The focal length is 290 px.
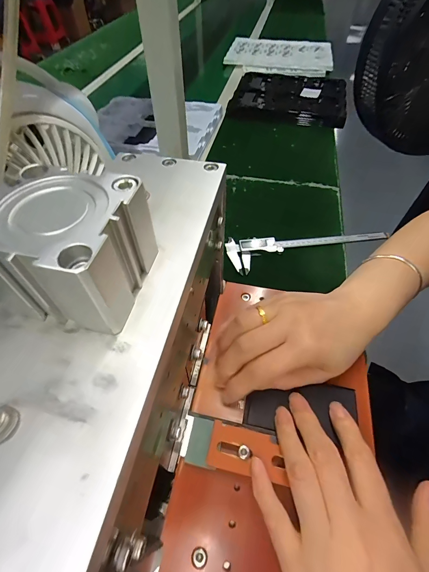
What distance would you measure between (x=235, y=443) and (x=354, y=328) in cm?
12.5

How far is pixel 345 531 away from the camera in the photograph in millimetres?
157

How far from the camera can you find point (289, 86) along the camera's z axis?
0.867 meters

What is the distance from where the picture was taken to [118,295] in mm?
105

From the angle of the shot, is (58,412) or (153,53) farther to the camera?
(153,53)

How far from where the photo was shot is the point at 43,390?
0.105 meters

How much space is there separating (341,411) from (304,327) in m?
0.070

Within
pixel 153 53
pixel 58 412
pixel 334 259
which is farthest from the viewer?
pixel 334 259

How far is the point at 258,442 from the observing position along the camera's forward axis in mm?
203

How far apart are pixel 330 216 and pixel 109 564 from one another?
61.7 cm

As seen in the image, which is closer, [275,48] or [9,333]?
[9,333]

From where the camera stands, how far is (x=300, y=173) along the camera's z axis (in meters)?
0.819

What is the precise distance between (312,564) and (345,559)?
0.061ft

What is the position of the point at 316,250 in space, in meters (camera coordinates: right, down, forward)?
(0.175, -0.062, 0.490)

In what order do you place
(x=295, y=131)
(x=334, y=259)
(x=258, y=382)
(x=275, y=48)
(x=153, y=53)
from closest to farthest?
(x=258, y=382), (x=153, y=53), (x=334, y=259), (x=295, y=131), (x=275, y=48)

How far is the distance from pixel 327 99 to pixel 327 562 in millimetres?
938

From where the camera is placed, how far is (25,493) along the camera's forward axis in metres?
0.086

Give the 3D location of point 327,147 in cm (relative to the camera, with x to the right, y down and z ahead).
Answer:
(29.9, -36.6, 75.5)

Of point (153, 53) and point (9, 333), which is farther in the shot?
point (153, 53)

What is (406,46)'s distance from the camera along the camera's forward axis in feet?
1.626

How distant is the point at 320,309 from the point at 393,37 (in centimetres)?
55.0

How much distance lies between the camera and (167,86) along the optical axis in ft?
1.332

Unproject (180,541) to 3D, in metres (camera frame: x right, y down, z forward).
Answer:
(-0.021, 0.161, 0.180)
